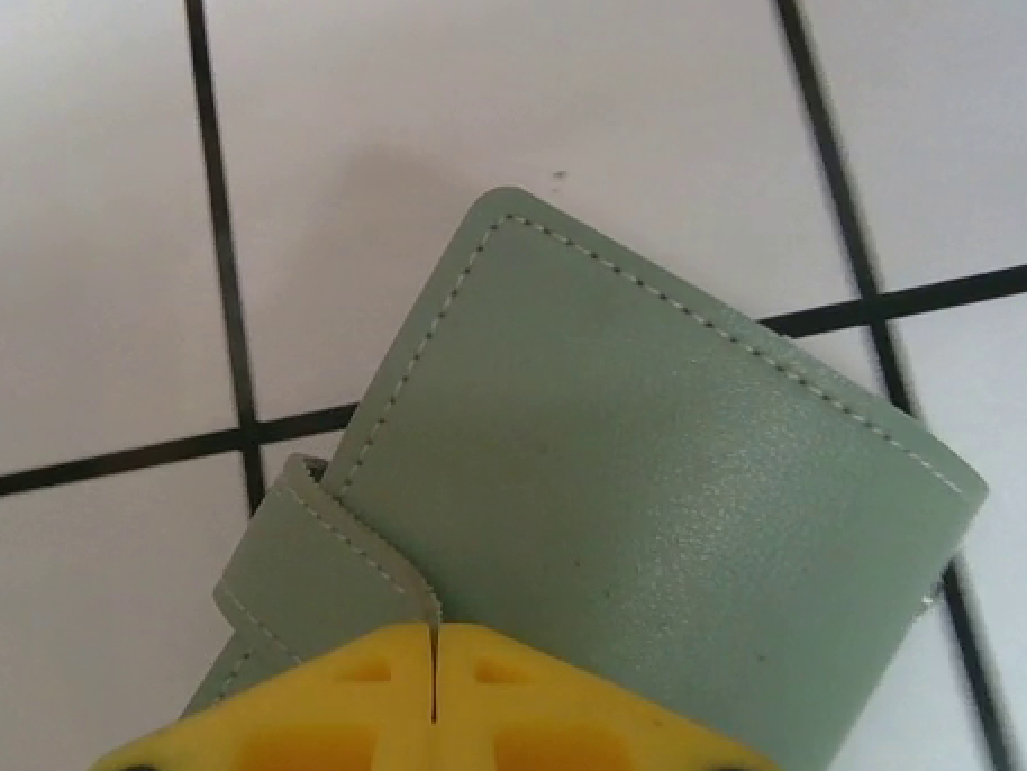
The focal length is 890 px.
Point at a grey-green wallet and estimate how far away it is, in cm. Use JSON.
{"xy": [589, 464], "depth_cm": 9.9}
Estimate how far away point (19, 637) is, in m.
0.15
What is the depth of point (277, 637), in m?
0.10
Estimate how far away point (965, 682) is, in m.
0.12
